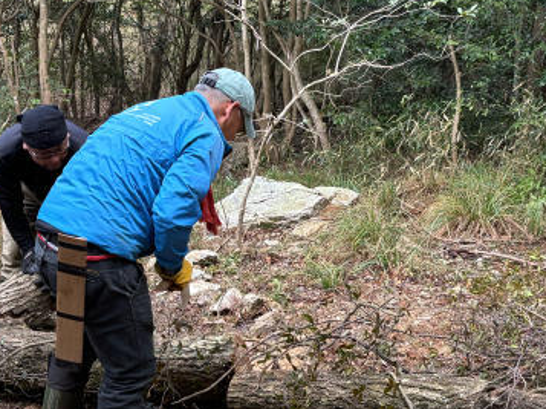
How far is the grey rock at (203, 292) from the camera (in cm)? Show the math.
Endpoints: (188, 284), (222, 295)
True span ≈ 23.5 cm
Span in the image = √((222 − 188)² + (295 − 284)²) = 36 px
Focal length ≈ 800 px
Distance from the camera = focal length × true span ÷ span in the image = 800 × 23.5 ÷ 36 = 522.2 cm
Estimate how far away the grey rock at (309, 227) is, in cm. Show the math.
Endpoints: (293, 236), (326, 220)
True span ≈ 32.3 cm
Span in the image = √((326 − 293)² + (236 − 220)²) = 37 px
Distance from the camera = focal length × true span ÷ span in the image = 800 × 32.3 ÷ 37 = 698.4 cm
